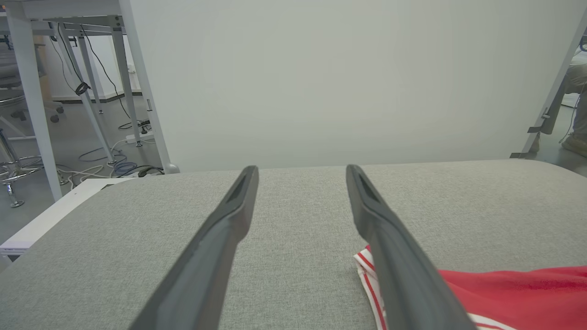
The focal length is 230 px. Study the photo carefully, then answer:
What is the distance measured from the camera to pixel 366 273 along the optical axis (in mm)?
243

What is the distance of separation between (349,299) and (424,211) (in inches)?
7.64

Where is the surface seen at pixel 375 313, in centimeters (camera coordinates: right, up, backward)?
(8.0, -15.2, -21.2)

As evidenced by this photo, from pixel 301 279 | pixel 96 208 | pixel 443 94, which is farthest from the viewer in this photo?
pixel 443 94

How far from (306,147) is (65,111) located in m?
2.793

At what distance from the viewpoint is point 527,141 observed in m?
0.711

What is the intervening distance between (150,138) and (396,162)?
151.7 cm

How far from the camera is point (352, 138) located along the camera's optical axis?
69.6 centimetres

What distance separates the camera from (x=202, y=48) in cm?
57.6

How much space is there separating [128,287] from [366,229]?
0.930 feet

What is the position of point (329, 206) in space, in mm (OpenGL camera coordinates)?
(56, -78, -352)

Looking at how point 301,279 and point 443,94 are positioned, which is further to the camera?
point 443,94

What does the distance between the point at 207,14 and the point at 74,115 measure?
240.3 centimetres

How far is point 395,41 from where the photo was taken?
569 mm

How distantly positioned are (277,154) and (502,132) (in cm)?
72.4

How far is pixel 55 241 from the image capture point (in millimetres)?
305

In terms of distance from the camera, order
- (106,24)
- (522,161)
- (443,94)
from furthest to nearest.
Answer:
(106,24)
(443,94)
(522,161)

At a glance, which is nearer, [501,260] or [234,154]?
[501,260]

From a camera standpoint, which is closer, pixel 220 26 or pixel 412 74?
pixel 220 26

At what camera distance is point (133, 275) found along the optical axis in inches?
9.83

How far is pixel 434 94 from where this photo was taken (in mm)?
634

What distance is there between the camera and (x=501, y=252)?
27.0 cm

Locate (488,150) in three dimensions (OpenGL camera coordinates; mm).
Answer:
(646, 22, -722)
